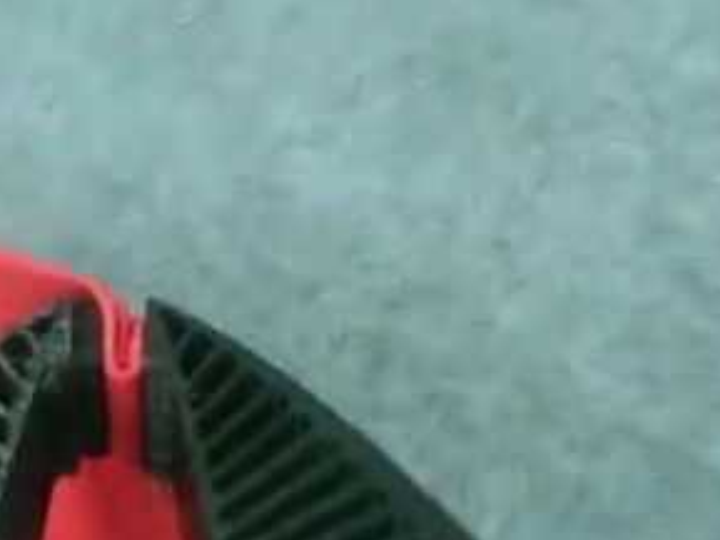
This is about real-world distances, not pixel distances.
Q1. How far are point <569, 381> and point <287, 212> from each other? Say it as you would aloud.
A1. Three inches.

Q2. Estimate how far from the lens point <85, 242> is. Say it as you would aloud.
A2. Ten inches.

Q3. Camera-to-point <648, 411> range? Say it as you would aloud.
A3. Ten inches.

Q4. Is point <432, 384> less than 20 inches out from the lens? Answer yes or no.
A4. Yes.

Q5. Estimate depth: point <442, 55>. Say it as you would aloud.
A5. Eleven inches.

